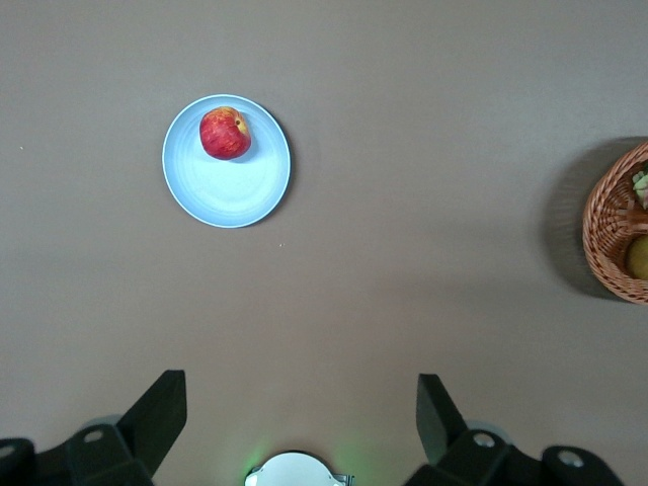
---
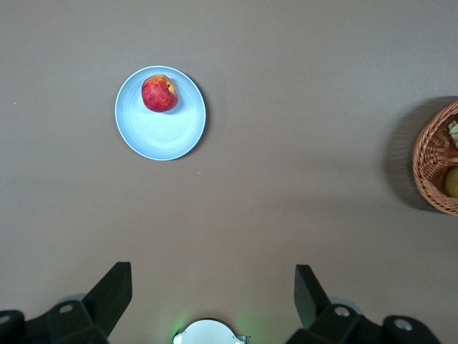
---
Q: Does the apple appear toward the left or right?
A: Left.
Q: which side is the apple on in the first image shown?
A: Left.
